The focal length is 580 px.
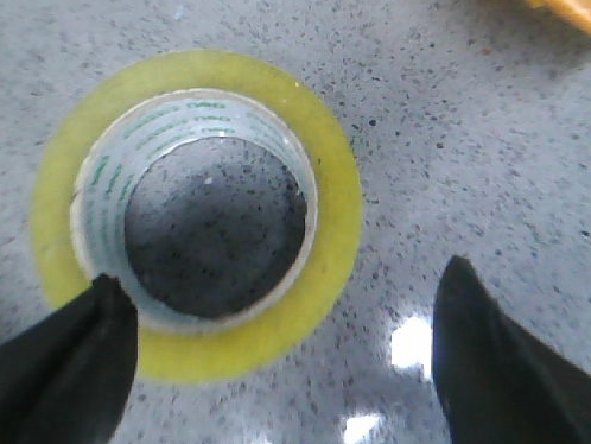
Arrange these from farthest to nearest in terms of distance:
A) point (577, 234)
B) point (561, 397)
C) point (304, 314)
point (577, 234), point (304, 314), point (561, 397)

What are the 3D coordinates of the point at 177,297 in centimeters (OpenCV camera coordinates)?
(-4.8, 3.0, 23.7)

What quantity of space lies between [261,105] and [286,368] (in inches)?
4.06

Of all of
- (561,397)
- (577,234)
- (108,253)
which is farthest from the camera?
(577,234)

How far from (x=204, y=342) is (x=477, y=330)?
110mm

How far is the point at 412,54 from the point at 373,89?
0.078 feet

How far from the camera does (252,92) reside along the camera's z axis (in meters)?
0.201

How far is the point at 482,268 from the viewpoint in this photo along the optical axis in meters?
0.236

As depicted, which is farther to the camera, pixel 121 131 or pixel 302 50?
pixel 302 50

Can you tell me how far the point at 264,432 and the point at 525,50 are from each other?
0.630ft

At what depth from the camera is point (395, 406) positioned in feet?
0.749

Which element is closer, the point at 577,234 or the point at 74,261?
the point at 74,261

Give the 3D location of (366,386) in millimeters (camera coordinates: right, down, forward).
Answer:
(27, 64, 230)

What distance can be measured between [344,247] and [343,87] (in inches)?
3.49

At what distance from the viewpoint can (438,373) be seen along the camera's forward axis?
4.34 inches

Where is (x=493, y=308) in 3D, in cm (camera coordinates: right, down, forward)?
(3.2, 1.4, 9.6)

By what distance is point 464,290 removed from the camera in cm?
10.4

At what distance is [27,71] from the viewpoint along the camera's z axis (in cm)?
25.4

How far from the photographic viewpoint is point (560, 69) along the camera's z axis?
24.8 centimetres

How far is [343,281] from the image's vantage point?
18.9 cm

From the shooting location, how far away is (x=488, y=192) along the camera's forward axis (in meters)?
0.240

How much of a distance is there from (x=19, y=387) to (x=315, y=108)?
14.5 cm
